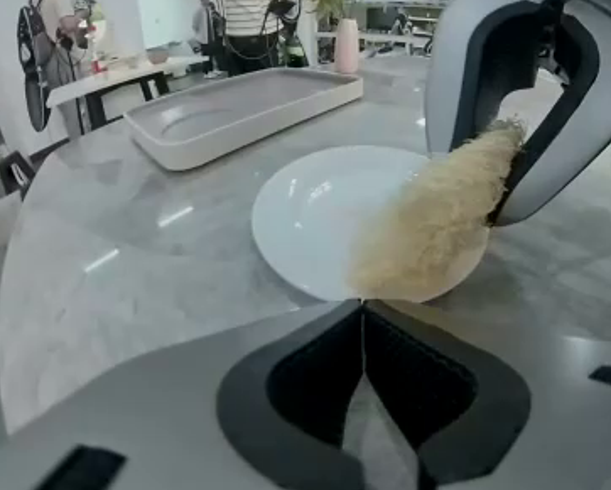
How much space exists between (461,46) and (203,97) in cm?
41.8

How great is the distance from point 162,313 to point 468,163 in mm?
163

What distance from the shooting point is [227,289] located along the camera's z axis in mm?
147

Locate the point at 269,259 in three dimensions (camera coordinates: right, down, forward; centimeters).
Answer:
(-2.0, 0.8, 14.9)

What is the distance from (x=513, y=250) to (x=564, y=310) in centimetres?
4.9

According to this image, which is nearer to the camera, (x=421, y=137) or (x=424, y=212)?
(x=424, y=212)

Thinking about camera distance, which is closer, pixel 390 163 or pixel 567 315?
pixel 567 315

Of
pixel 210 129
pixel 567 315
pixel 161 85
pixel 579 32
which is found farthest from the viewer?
pixel 161 85

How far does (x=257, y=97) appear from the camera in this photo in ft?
1.178

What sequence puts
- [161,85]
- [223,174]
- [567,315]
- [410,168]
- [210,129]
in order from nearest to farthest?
[567,315] → [410,168] → [223,174] → [210,129] → [161,85]

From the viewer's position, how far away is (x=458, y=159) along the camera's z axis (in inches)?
2.93

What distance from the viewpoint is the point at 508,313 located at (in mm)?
110

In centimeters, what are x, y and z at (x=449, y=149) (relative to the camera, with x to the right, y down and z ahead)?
(5.9, -3.7, 8.8)

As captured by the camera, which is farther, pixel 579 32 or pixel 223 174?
pixel 223 174

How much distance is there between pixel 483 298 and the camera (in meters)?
0.119

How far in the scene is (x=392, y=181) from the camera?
18.7 cm

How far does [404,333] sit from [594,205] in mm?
233

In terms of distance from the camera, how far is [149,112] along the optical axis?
1.100 ft

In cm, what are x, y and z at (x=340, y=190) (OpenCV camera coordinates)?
(2.5, -4.1, 18.8)

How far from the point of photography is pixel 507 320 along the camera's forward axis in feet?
0.355

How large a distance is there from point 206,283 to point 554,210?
258mm

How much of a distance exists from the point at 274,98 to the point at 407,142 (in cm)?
22.6

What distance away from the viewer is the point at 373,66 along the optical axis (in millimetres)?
551
